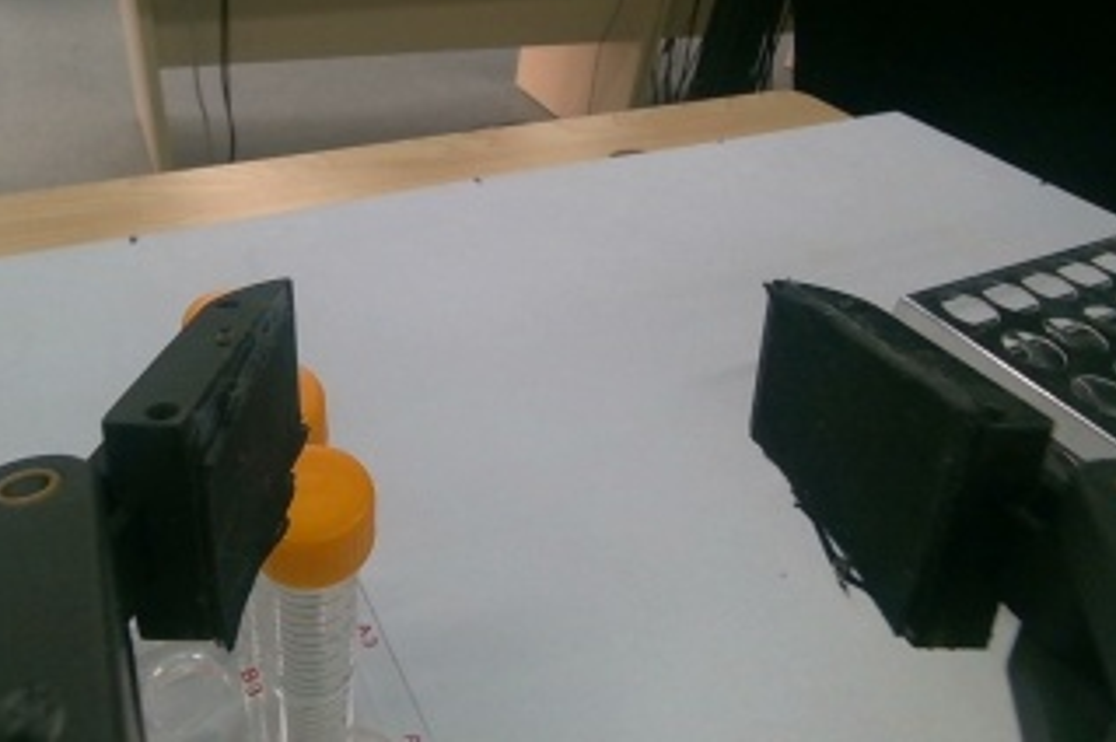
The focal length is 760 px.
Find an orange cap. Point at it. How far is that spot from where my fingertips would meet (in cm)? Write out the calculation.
Where the fingertips would meet: pixel (518, 335), depth ≈ 11.2 cm
Orange cap: pixel (320, 554), depth ≈ 11.4 cm
Ahead = object depth - fingertip depth = 11.4 - 11.2 = 0.2 cm
Right of the fingertips ≈ -2.9 cm
Down from the fingertips ≈ 3.3 cm
Straight-line distance = √(ahead² + right² + down²) = √(0.2² + (-2.9)² + 3.3²) = 4.4 cm
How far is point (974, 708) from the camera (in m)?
0.228
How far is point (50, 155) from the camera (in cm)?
184.3
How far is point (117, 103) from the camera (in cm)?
211.5
